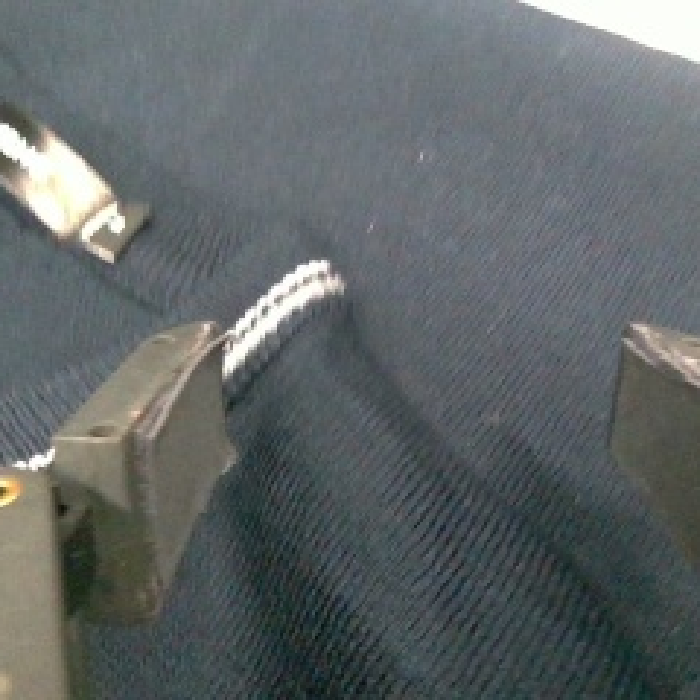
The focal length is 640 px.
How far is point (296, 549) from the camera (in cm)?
10.8
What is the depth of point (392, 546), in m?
0.107
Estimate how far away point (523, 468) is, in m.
0.115
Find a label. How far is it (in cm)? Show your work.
Location: (45, 176)
Opposite edges: (22, 205), (70, 146)
Size in the image = √((70 - 22)² + (205 - 146)²) = 76 px
True size ≈ 1.7 cm
Depth = focal length × true size / size in the image = 640 × 1.7 / 76 = 14.3 cm
